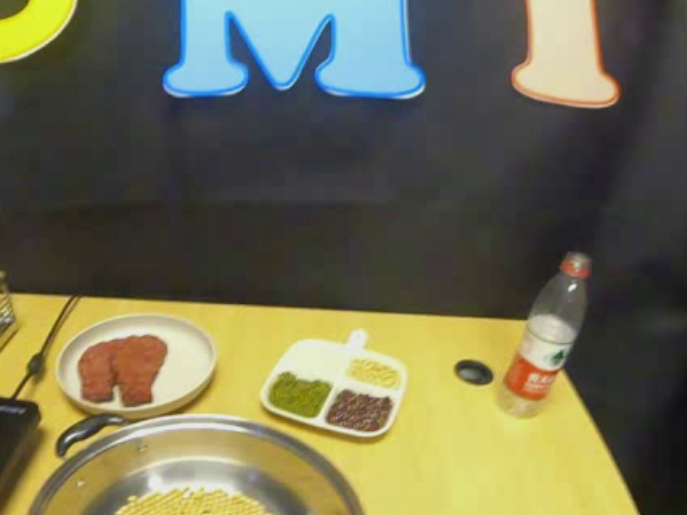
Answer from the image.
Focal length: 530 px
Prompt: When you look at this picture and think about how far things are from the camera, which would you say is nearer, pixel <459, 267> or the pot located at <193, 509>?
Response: Should be the pot located at <193, 509>.

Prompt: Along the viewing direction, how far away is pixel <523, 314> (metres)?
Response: It's about 0.831 m away.

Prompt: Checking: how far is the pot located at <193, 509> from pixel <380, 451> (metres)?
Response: 0.213 m or so.

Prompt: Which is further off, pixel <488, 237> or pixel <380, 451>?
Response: The more distant is pixel <488, 237>.

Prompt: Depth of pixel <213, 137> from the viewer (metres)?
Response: Looks like 0.689 m.

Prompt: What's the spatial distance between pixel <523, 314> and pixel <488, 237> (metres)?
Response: It's about 0.170 m.

